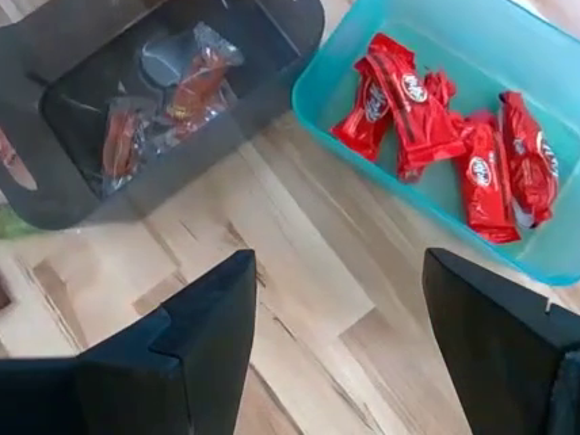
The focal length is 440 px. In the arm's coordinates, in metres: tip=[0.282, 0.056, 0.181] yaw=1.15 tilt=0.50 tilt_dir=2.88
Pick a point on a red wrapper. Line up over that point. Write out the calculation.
Red wrapper: pixel (534, 172)
Where the gripper would land: (346, 257)
Offset right in the image ≈ 0.119 m
Offset up in the image ≈ 0.054 m
Image right, in the arm's axes = (cos(yaw), sin(yaw)) = (cos(1.15), sin(1.15)) = (0.408, 0.913)
Image up, in the arm's axes = (-sin(yaw), cos(yaw)) = (-0.913, 0.408)
Move = offset right * image right + offset up * image up = 0.119 * (0.408, 0.913) + 0.054 * (-0.913, 0.408) = (-0.001, 0.131) m
New position = tip + move = (0.282, 0.056) + (-0.001, 0.131) = (0.281, 0.187) m
Distance to move = sqrt((-0.001)^2 + 0.131^2) = 0.131 m
Lined up before the move (within 0.02 m)? 0.131 >= 0.02, so no
